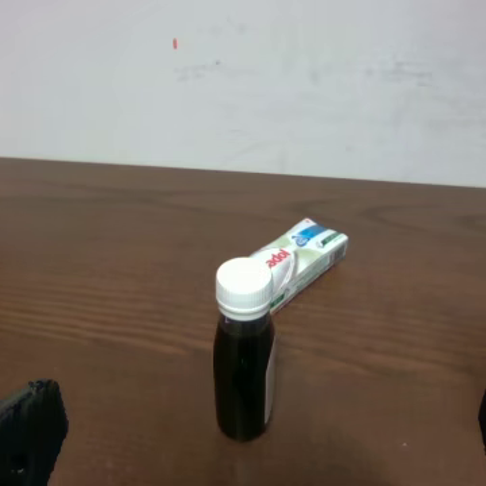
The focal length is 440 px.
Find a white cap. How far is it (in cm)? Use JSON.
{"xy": [246, 288], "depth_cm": 22.6}
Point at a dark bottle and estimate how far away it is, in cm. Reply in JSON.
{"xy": [246, 328], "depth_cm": 23.4}
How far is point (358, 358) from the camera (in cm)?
32.9
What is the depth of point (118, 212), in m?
0.521
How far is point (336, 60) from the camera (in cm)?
53.4
